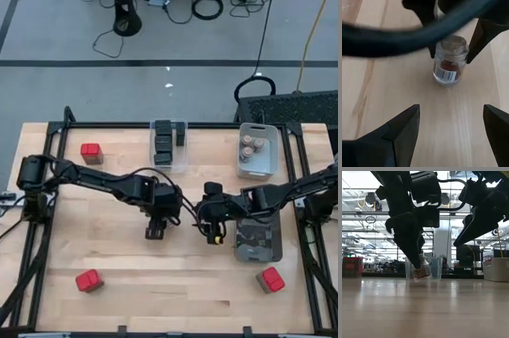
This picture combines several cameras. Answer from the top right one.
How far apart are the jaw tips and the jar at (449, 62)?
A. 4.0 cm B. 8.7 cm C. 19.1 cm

B.

